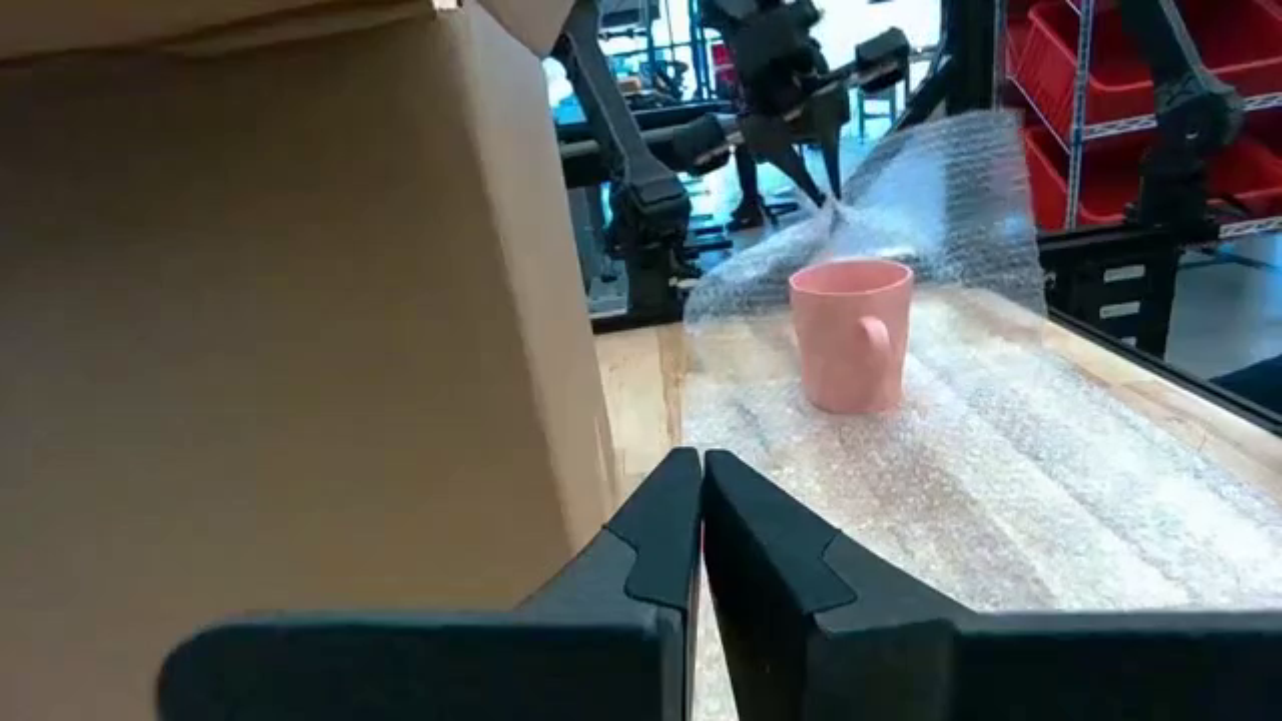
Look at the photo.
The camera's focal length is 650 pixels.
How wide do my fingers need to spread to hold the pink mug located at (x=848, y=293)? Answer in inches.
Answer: ~2.8 inches.
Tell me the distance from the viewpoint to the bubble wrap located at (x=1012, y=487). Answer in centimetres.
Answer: ~35.0 centimetres.
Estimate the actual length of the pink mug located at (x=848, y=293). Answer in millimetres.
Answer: ~113 millimetres.
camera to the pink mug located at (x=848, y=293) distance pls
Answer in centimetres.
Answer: ~42.8 centimetres.
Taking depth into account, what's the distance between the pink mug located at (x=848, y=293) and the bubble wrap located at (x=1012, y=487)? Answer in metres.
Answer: ~0.153 metres.
